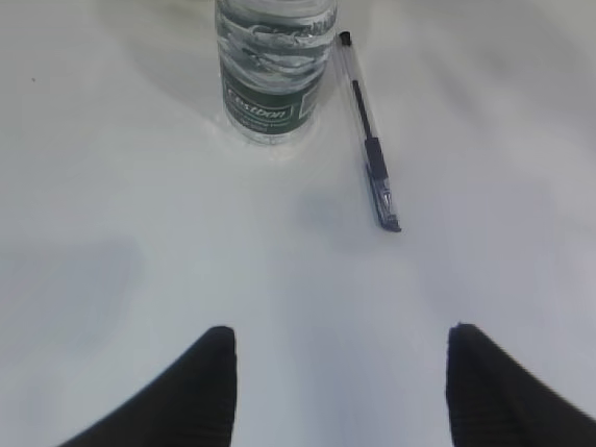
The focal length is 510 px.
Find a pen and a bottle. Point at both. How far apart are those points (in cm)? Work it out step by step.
Pen: at (376, 168), depth ≈ 34.9 cm
Bottle: at (274, 35), depth ≈ 23.7 cm
Difference across the image ≈ 7.4 cm
Depth difference = 34.9 - 23.7 = 11.2 cm
Total distance = √(difference across the image² + depth difference²) = √(7.4² + 11.2²) = 13.4 cm
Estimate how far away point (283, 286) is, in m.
0.327
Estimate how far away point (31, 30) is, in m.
0.341
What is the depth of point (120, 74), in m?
0.343
